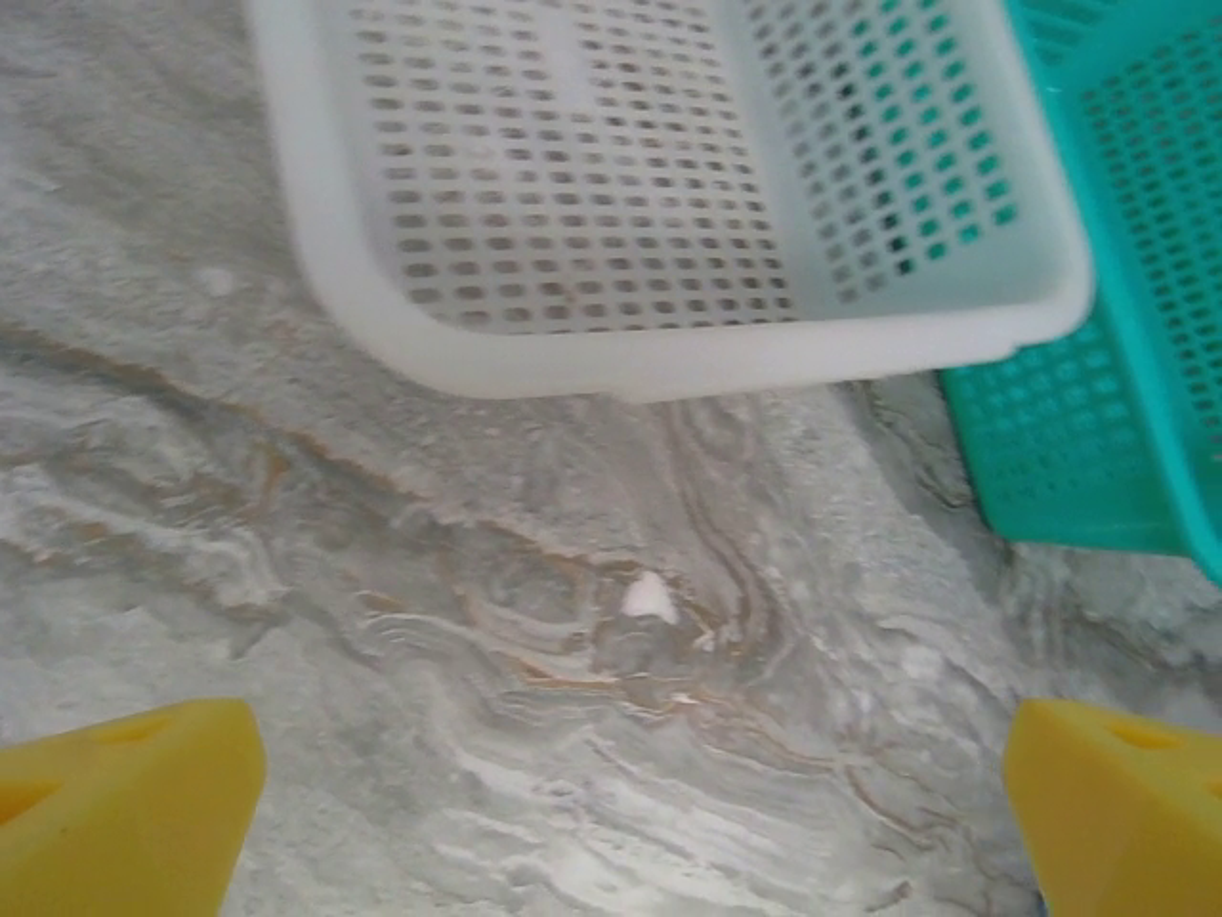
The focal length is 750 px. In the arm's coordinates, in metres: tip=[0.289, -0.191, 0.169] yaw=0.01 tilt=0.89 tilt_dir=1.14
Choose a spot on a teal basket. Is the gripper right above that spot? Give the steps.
Teal basket: pixel (1108, 383)
Going straight down, the gripper lands at: (393, 726)
Error right in the image ≈ 0.230 m
Error up in the image ≈ 0.121 m
Image right, in the arm's axes = (cos(yaw), sin(yaw)) = (cos(0.01), sin(0.01)) = (1.000, 0.010)
Image up, in the arm's axes = (-sin(yaw), cos(yaw)) = (-0.010, 1.000)
Move = error right * image right + error up * image up = 0.230 * (1.000, 0.010) + 0.121 * (-0.010, 1.000) = (0.229, 0.123) m
New position = tip + move = (0.289, -0.191) + (0.229, 0.123) = (0.518, -0.068) m
Distance to move = sqrt(0.229^2 + 0.123^2) = 0.260 m
Lined up (within 0.02 m)? 0.260 >= 0.02, so no
